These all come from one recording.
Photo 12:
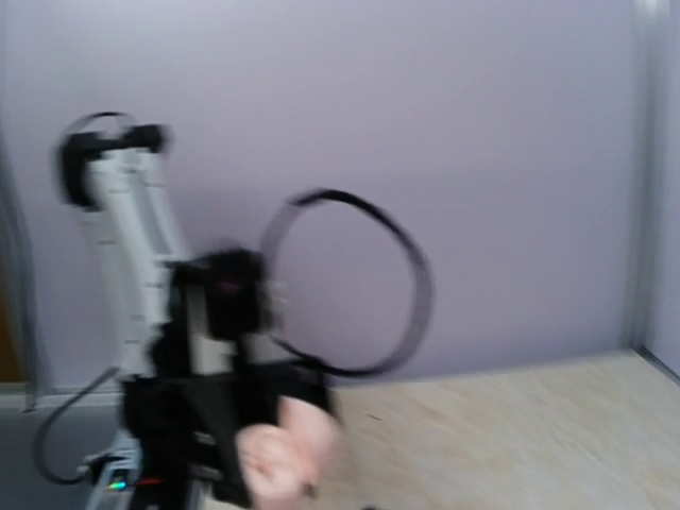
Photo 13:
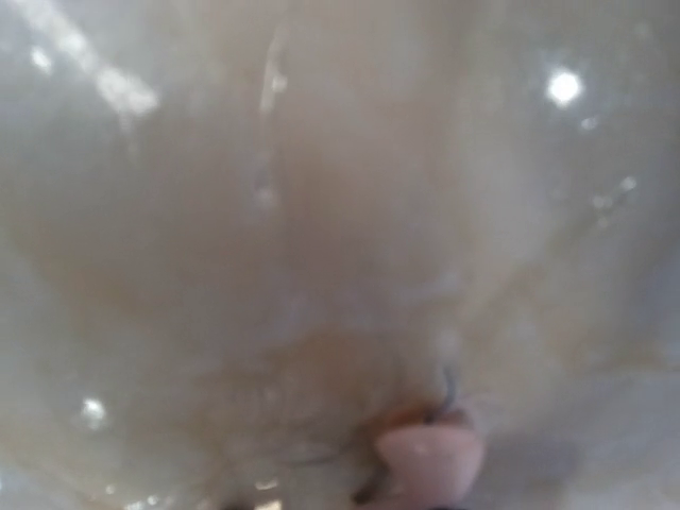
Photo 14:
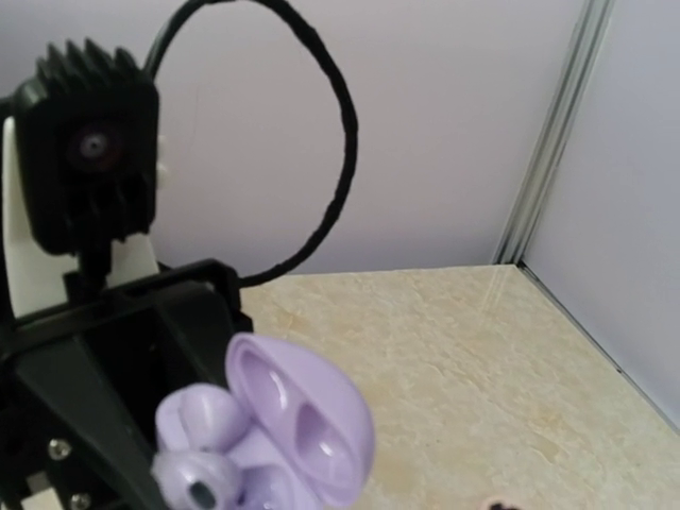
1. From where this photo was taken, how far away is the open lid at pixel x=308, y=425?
It's about 0.110 metres away.
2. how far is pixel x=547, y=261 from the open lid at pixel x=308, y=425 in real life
They're about 0.817 metres apart.
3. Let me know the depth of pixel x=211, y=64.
Its depth is about 0.582 metres.
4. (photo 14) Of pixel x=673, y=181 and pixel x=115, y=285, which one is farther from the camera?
Pixel x=673, y=181, it's more distant.
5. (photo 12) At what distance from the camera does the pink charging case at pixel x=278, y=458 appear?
That's 0.214 metres.
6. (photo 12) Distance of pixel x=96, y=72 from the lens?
It's 0.697 metres away.
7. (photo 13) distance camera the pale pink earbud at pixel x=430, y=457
I'd estimate 0.076 metres.
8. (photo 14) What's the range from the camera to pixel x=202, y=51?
It's roughly 0.570 metres from the lens.
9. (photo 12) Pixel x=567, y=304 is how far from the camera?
Depth: 0.888 metres.
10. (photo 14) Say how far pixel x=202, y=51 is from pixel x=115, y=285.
My estimate is 0.464 metres.
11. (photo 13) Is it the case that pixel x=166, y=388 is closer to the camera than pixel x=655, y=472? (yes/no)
yes
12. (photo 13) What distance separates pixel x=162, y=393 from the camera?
Around 0.071 metres.
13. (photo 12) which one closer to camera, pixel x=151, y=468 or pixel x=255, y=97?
Pixel x=151, y=468 sits closer.
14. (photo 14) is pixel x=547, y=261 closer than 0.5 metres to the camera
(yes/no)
no
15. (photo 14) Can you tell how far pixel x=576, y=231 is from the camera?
Its depth is about 0.785 metres.
